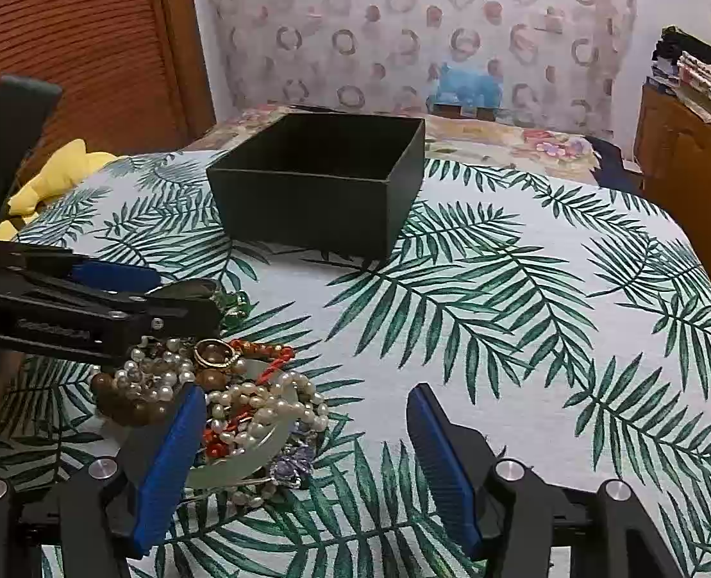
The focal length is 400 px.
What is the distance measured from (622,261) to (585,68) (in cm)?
194.6

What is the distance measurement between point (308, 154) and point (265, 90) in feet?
6.915

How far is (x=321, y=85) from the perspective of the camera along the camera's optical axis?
201.6 cm

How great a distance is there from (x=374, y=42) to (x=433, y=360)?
208.3 cm

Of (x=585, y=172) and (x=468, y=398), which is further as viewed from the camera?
(x=585, y=172)

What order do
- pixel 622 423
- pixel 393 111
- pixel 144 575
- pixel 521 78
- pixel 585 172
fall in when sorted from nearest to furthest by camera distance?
pixel 144 575 < pixel 622 423 < pixel 585 172 < pixel 521 78 < pixel 393 111

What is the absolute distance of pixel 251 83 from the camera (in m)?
2.096

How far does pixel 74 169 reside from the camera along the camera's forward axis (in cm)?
60.0

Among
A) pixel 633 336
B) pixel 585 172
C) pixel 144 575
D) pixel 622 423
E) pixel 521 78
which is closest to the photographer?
pixel 144 575

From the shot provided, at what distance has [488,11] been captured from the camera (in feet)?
5.053

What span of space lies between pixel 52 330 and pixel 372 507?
13.9 cm

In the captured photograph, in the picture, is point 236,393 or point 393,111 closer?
point 236,393

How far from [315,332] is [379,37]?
6.753 ft

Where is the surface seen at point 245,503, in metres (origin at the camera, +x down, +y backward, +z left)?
(0.087, -0.138, 0.042)

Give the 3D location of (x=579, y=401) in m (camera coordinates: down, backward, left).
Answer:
(0.054, -0.167, -0.112)

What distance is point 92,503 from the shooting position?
0.054m

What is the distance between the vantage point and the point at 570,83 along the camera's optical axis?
1602 mm

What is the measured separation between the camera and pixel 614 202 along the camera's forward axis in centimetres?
31.1

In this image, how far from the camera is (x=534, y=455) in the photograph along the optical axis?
0.491 feet

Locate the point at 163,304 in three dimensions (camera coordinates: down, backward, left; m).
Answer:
(0.007, -0.164, 0.086)

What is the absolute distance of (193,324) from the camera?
0.178 metres

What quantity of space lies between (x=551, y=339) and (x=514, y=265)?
63mm

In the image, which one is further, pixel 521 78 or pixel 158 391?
pixel 521 78
